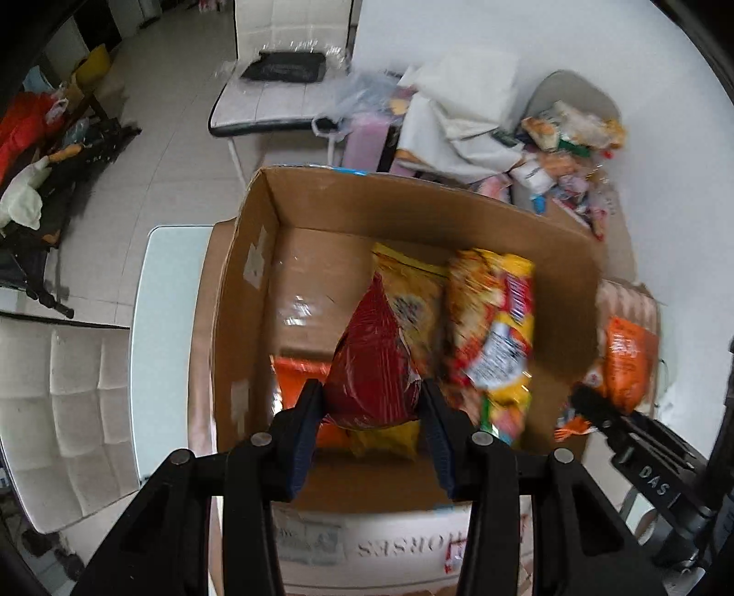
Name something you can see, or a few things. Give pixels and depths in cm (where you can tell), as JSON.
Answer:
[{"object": "open cardboard box", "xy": [257, 275], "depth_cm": 23.6}, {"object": "red packet", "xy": [372, 367]}]

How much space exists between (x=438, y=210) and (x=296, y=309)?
0.544ft

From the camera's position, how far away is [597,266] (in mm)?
221

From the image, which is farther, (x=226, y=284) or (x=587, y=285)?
(x=587, y=285)

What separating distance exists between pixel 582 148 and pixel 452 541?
103.7cm

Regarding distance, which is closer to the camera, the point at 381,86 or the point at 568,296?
the point at 568,296

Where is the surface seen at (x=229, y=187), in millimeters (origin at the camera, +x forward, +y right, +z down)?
(1005, -592, -523)

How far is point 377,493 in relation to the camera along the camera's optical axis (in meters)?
0.192

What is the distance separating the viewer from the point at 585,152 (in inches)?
23.13

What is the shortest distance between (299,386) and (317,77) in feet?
2.975

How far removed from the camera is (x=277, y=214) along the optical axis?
255 mm

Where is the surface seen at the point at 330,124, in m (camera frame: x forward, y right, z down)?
(0.643, -0.104, -0.512)

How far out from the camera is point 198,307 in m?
0.270

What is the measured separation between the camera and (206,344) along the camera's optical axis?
26.7 cm

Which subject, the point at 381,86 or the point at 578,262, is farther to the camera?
the point at 381,86

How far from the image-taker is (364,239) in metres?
0.295

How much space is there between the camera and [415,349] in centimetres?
26.4

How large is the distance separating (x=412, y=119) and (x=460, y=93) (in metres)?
0.195
